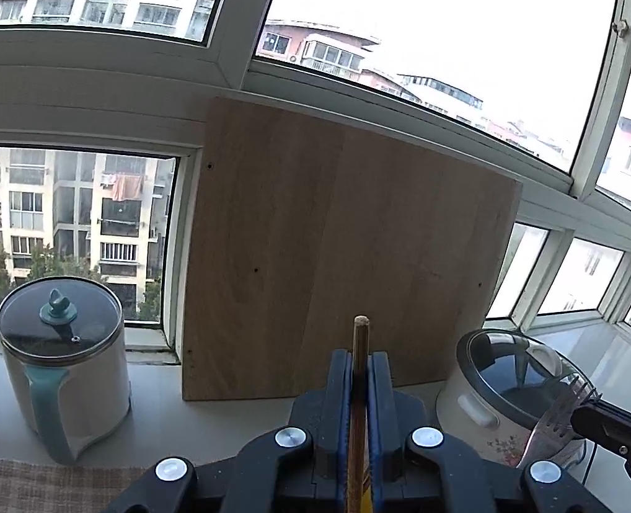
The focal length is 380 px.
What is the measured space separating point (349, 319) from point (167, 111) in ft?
1.263

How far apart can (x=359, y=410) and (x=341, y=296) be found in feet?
1.446

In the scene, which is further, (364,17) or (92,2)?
(364,17)

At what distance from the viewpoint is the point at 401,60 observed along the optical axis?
56.0cm

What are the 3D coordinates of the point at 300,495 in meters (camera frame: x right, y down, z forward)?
(-0.004, 0.047, 0.065)

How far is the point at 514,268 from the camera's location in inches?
35.81

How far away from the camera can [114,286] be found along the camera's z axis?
1.815ft

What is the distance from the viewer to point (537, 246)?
0.903m

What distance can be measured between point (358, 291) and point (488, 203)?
277 millimetres

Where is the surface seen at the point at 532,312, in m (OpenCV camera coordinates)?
(0.606, 0.158, 0.943)

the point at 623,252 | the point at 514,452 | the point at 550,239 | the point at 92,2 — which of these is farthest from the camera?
the point at 623,252

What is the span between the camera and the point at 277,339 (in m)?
0.530

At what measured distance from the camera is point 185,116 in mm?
419

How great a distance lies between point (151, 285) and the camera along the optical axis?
1.892ft

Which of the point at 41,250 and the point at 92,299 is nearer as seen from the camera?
the point at 92,299

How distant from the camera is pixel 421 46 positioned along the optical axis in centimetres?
55.9

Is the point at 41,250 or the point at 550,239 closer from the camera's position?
the point at 41,250

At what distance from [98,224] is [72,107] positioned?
194 mm

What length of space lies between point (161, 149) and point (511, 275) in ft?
2.866

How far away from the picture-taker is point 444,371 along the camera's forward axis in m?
0.692

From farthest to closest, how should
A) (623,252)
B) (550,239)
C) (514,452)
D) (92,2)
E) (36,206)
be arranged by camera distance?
1. (623,252)
2. (550,239)
3. (36,206)
4. (514,452)
5. (92,2)

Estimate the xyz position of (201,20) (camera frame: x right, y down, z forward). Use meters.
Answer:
(-0.150, -0.295, 0.400)

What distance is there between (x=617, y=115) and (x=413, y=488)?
42.97 inches
